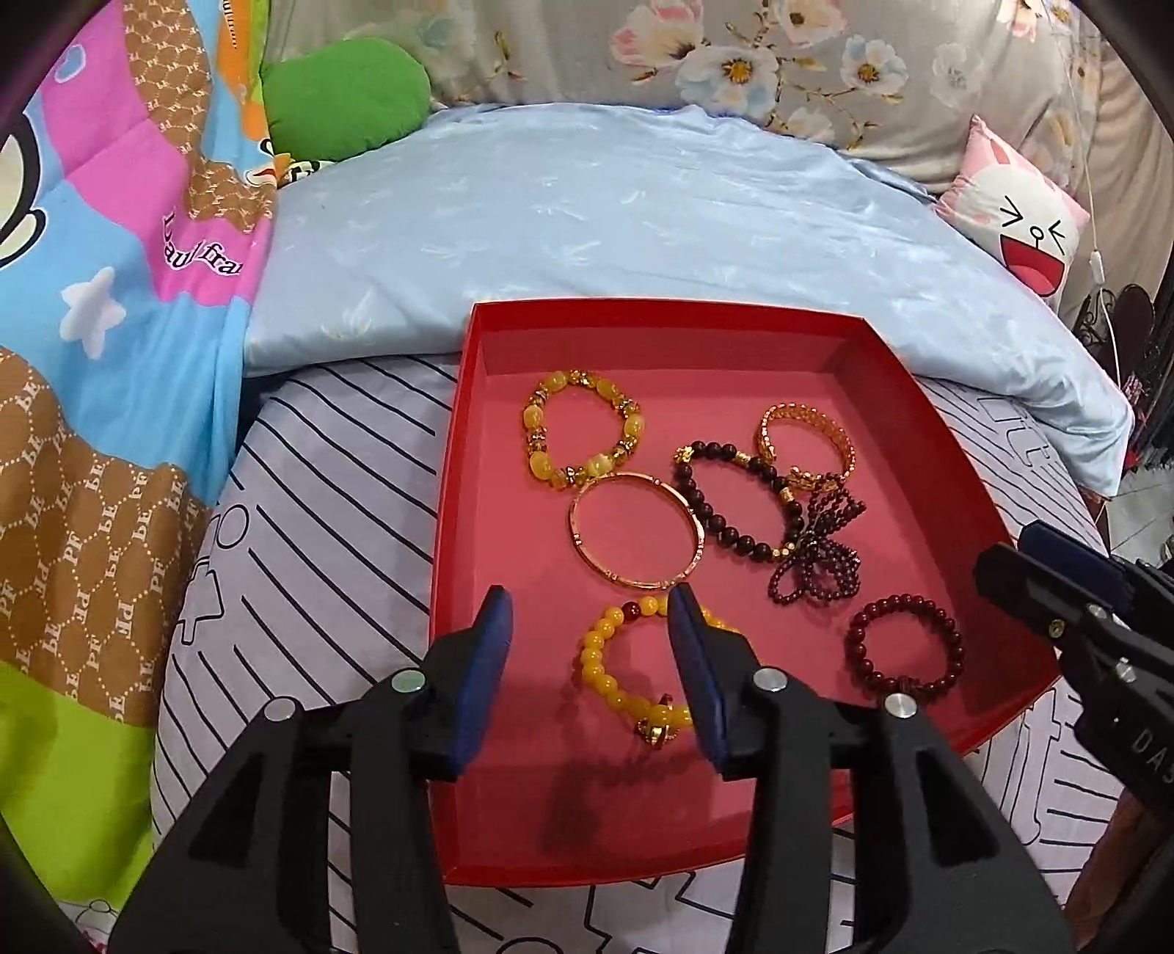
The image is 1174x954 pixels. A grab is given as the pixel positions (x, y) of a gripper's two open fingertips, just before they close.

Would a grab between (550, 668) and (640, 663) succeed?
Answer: Yes

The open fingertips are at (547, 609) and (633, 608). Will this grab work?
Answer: No

